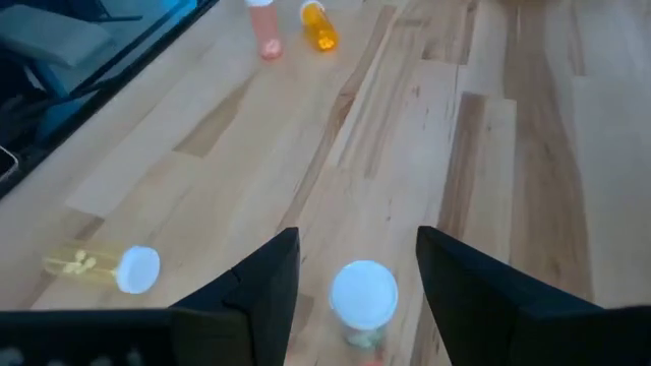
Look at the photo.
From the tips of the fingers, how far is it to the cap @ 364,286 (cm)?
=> 3.1 cm
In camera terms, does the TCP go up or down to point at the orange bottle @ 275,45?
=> up
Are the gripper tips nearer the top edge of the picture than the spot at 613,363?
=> yes
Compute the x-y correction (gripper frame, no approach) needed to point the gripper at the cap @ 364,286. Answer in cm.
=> right 0.3 cm, down 2.9 cm
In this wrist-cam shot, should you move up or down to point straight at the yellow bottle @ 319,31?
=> up
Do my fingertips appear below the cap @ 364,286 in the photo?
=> no
